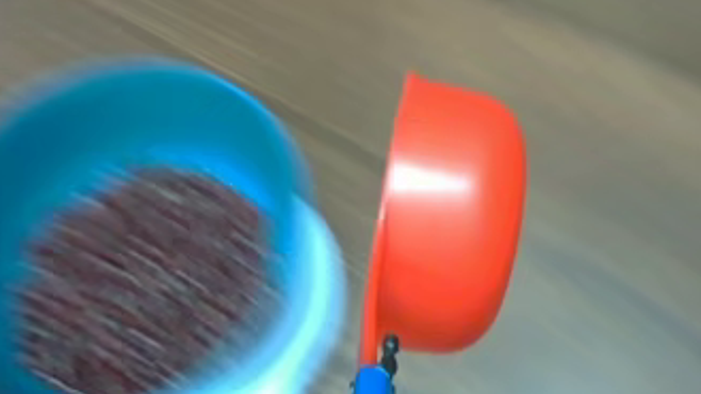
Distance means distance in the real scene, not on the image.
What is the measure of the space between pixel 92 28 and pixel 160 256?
0.754 feet

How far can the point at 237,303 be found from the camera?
0.332 metres

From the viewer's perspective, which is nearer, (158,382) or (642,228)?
(158,382)

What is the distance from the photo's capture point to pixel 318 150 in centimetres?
42.9

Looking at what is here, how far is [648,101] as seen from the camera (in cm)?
42.5

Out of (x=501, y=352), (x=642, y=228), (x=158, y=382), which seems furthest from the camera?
(x=642, y=228)

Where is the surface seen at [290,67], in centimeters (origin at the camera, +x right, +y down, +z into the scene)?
(-3.9, -8.5, 46.3)

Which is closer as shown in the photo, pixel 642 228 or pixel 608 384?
pixel 608 384

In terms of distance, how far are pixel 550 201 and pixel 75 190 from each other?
10.23 inches

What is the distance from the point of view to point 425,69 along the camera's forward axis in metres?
0.452

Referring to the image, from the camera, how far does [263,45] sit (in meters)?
0.475

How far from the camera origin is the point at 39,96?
1.085 ft

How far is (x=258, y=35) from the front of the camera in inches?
18.89

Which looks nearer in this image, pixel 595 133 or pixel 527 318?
pixel 527 318

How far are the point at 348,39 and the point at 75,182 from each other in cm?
20.2

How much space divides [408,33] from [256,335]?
242mm

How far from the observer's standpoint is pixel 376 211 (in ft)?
1.322

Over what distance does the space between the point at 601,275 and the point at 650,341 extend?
0.141 feet

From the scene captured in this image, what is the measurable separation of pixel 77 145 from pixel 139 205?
4.2 cm

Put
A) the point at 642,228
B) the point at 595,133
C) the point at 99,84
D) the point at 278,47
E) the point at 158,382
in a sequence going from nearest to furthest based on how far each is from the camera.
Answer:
the point at 158,382
the point at 99,84
the point at 642,228
the point at 595,133
the point at 278,47

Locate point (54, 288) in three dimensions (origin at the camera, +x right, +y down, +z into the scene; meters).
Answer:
(-0.141, 0.044, 0.336)

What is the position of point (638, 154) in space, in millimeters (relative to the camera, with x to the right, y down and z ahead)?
(173, -25, 407)

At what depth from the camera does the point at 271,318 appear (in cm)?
32.9
